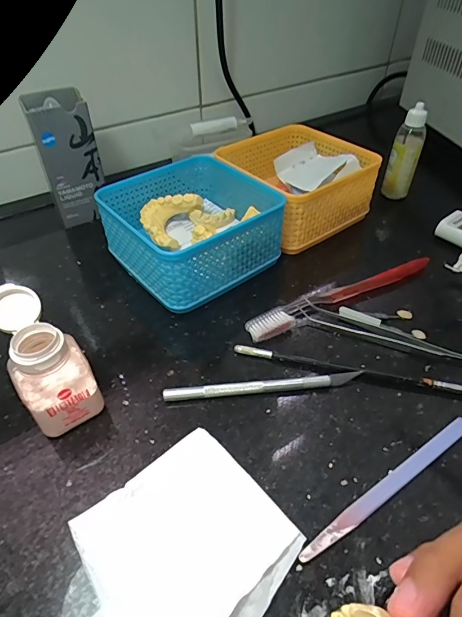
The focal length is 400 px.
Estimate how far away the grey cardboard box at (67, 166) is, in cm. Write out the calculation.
Edge pixels: (47, 90), (93, 220)
Physical span parallel to the image plane ≈ 14.4 cm
Apparent span = √((93 - 47)² + (220 - 90)²) = 138 px
Depth = focal length · physical span / apparent span = 400 · 14.4 / 138 = 41.7 cm
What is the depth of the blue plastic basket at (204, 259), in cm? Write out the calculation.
Edge pixels: (115, 259), (285, 199)
Physical span parallel to the image plane ≈ 16.7 cm
Apparent span = √((285 - 115)² + (259 - 199)²) = 180 px
Depth = focal length · physical span / apparent span = 400 · 16.7 / 180 = 37.1 cm
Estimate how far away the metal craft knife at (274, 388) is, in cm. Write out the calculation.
Edge pixels: (161, 396), (356, 377)
Physical span parallel to the image plane ≈ 13.6 cm
Apparent span = √((356 - 161)² + (396 - 377)²) = 196 px
Depth = focal length · physical span / apparent span = 400 · 13.6 / 196 = 27.8 cm
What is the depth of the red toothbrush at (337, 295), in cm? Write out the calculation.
Edge pixels: (250, 336), (429, 258)
Physical span parallel to the image plane ≈ 16.7 cm
Apparent span = √((429 - 250)² + (336 - 258)²) = 195 px
Depth = focal length · physical span / apparent span = 400 · 16.7 / 195 = 34.3 cm
